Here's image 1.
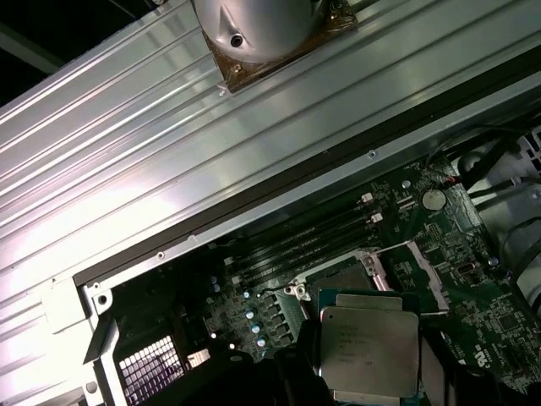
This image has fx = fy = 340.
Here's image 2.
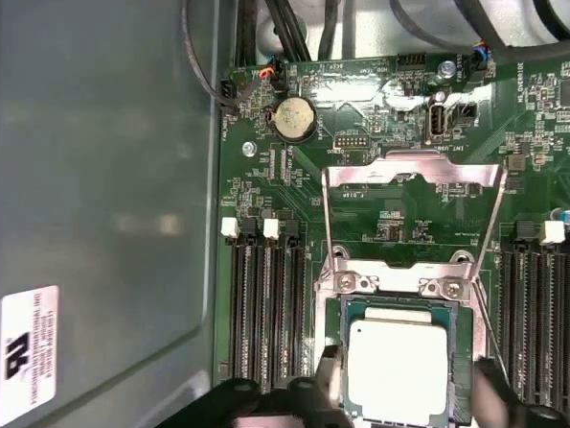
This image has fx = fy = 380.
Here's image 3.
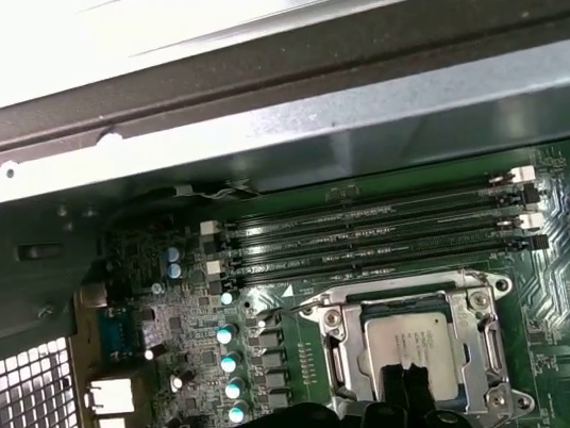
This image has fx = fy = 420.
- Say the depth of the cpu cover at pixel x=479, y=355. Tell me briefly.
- 19.8cm from the camera.
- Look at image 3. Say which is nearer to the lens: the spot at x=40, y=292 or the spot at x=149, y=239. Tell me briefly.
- The spot at x=40, y=292, it seems.
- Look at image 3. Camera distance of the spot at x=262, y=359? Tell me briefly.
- Somewhere near 21.5cm.
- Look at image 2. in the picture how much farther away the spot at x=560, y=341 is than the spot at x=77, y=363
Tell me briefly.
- 5.2cm farther.
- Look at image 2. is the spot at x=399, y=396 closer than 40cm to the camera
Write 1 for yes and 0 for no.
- 1
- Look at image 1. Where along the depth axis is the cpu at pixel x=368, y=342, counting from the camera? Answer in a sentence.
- It's about 14.7cm away.
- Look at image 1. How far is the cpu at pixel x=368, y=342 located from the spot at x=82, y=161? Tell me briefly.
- roughly 42.6cm
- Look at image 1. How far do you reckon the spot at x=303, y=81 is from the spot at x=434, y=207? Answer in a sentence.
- I'd say 19.1cm.
